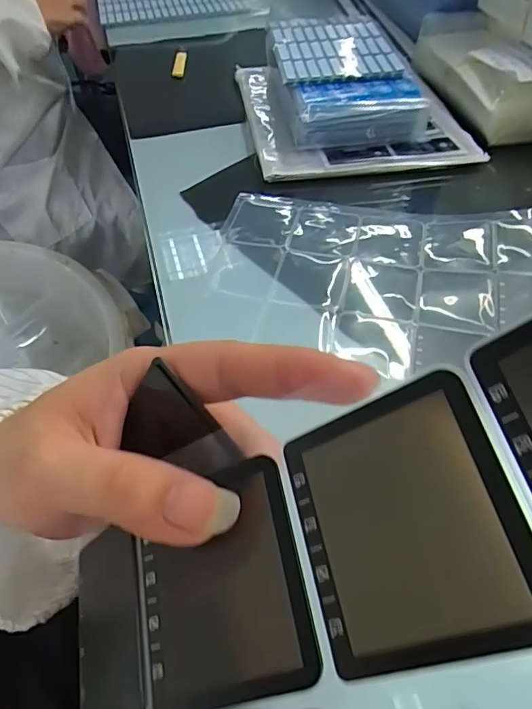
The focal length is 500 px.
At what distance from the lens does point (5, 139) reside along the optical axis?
76.0 cm

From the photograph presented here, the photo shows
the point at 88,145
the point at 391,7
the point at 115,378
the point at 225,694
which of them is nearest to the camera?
the point at 225,694

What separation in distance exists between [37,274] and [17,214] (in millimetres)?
154

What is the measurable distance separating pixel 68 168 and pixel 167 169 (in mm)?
335

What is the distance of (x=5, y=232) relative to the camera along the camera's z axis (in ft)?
2.72

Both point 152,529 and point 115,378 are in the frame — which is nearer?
point 152,529

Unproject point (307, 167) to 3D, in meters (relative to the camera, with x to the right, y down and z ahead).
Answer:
(0.038, -0.171, 0.456)

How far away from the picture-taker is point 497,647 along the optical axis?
0.09m

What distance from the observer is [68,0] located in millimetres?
702

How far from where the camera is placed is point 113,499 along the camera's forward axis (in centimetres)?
13.6

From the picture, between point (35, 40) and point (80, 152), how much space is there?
232 mm

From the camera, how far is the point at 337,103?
1.486 feet

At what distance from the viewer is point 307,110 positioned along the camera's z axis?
442 millimetres

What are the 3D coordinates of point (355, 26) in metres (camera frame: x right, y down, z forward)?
(0.099, -0.364, 0.552)

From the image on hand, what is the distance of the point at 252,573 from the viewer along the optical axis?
6.30 inches

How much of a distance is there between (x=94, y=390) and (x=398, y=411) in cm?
10.1

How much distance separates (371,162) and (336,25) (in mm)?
223

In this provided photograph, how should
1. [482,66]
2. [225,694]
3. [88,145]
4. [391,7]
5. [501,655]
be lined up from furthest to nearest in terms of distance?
1. [88,145]
2. [391,7]
3. [482,66]
4. [225,694]
5. [501,655]

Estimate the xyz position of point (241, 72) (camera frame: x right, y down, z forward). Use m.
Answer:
(-0.029, -0.331, 0.585)

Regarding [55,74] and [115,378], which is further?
[55,74]

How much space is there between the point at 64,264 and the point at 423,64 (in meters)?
0.55

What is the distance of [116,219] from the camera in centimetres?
81.5

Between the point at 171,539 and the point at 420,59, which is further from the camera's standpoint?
the point at 420,59
